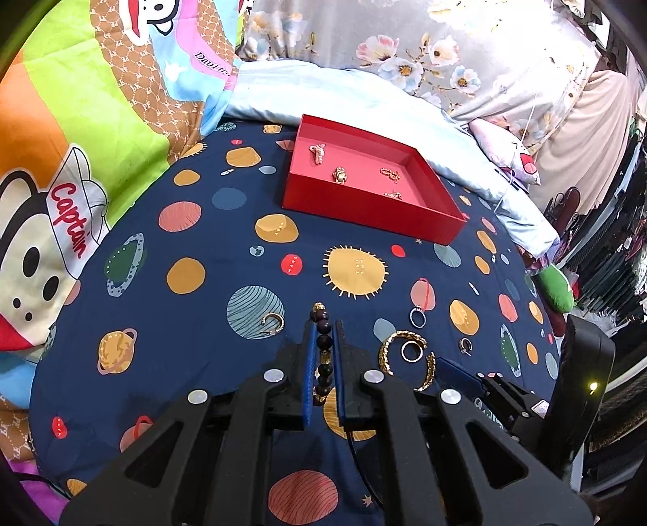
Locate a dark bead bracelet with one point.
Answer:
(324,348)

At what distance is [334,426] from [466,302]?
22.0cm

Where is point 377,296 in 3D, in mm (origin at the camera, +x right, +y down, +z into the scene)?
(52, 33, 240)

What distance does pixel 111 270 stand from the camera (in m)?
0.166

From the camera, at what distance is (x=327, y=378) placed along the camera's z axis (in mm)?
115

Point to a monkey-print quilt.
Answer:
(80,121)

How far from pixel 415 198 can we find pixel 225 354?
14.74 inches

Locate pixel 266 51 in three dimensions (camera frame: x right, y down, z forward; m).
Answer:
(-0.277, -1.020, 0.857)

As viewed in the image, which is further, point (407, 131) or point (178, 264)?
point (407, 131)

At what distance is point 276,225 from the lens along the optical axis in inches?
10.27

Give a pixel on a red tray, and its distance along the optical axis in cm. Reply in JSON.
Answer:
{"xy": [364, 215], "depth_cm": 28.8}

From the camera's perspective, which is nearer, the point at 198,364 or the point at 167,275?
the point at 198,364

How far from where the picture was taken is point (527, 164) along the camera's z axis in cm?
84.4

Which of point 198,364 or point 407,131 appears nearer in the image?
point 198,364

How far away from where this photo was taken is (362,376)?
7.7cm

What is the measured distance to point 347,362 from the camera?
0.088m

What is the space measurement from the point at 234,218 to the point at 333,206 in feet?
0.363

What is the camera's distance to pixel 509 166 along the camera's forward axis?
870 millimetres

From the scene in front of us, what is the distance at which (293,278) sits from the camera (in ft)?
0.737

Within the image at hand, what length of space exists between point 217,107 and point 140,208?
28.5 centimetres
